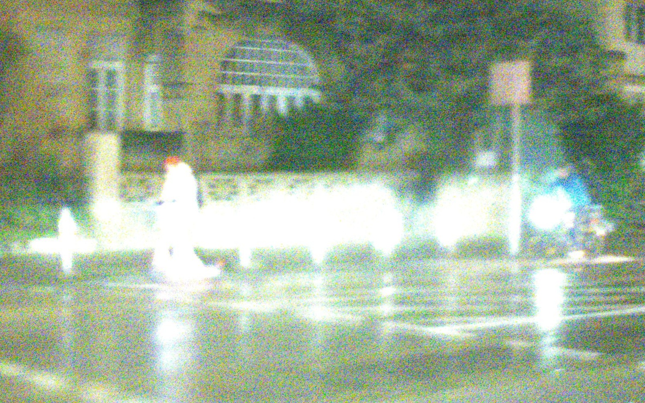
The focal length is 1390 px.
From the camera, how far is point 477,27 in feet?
92.9

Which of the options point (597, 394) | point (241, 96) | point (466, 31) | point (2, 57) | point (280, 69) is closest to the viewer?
point (597, 394)

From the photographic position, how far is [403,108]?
95.5ft

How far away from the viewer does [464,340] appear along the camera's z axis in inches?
485

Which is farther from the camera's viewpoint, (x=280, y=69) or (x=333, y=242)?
(x=280, y=69)

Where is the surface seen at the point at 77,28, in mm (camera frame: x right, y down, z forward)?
(-5215, -3654, 29548)

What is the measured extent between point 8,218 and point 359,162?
27.6ft

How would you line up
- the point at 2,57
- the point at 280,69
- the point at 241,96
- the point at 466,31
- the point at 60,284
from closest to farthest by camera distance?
the point at 60,284, the point at 2,57, the point at 466,31, the point at 241,96, the point at 280,69

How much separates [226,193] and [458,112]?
6.06 metres

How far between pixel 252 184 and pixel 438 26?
5.46 metres

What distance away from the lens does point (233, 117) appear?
27244 millimetres

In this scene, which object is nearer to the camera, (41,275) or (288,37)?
(41,275)

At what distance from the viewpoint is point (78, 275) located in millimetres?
19759

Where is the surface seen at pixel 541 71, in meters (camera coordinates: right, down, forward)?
(4.38, -2.59, 27.97)

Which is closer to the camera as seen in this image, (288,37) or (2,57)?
(2,57)

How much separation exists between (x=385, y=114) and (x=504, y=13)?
3.36 metres

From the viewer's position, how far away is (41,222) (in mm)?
22965

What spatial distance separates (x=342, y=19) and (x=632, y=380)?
2187 centimetres

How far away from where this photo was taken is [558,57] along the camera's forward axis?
29.2 metres

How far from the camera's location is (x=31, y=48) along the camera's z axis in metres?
25.7

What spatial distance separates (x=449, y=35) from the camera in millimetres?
27846

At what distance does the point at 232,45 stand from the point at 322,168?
326cm

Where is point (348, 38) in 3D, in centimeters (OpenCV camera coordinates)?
(58, -358, 3072)
